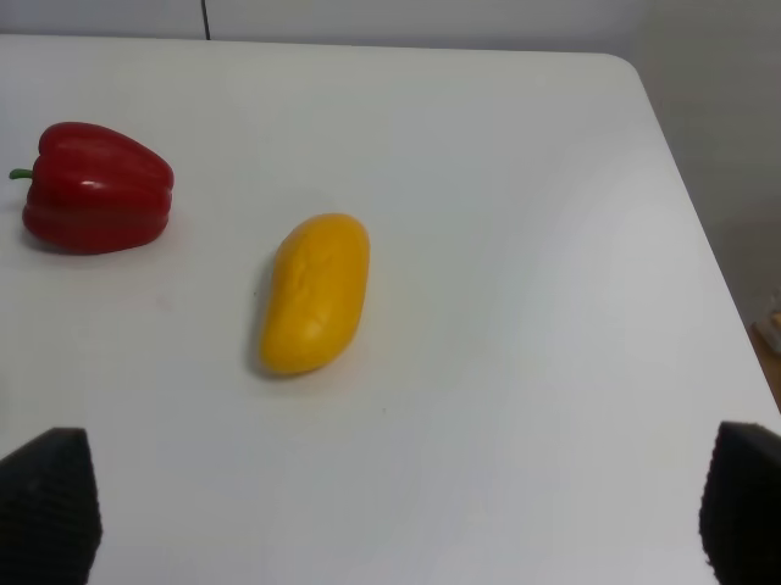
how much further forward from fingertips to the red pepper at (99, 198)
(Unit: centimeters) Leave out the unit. 33.8
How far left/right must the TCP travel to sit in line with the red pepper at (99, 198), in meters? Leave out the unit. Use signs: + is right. -0.177
